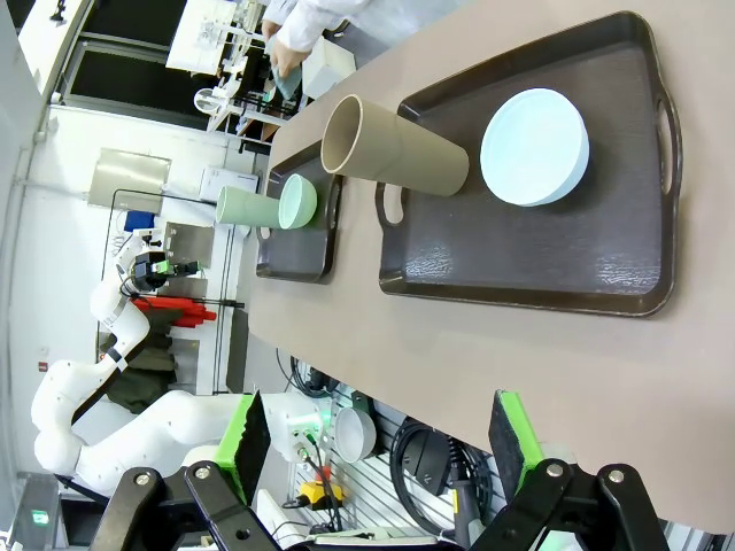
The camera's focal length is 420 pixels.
Q1. What is the real-world size of the cup seen at (369, 144) at its longest?
A. 268 millimetres
B. 172 millimetres
A1. B

Q2. Where along the depth axis is the bowl seen at (534, 152), counting from the camera?
A. 178 millimetres
B. 345 millimetres
A2. B

Q3. Does the cup seen at (369, 144) measure wider than 90 millimetres across?
A. No
B. Yes
A3. A

Q4. The cup seen at (369, 144) — depth?
A. 1743 millimetres
B. 826 millimetres
C. 391 millimetres
A4. C

